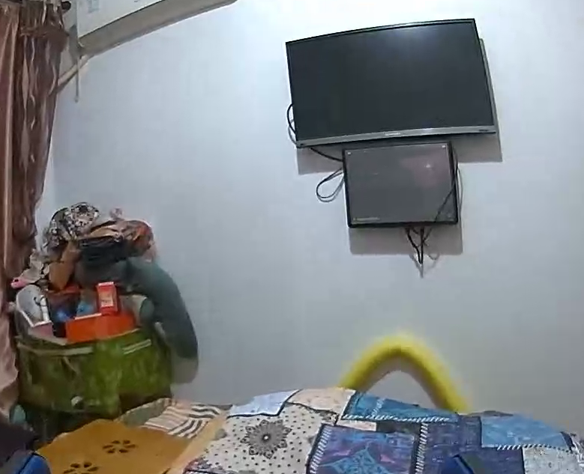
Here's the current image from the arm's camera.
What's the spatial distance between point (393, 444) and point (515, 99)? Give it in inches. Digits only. 51.6
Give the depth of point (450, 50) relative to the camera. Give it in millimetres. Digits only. 1523
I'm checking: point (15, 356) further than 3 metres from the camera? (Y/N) N
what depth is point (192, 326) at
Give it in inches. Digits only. 74.8
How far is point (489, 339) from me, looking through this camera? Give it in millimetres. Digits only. 1561
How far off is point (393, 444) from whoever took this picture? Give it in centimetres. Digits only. 82.9
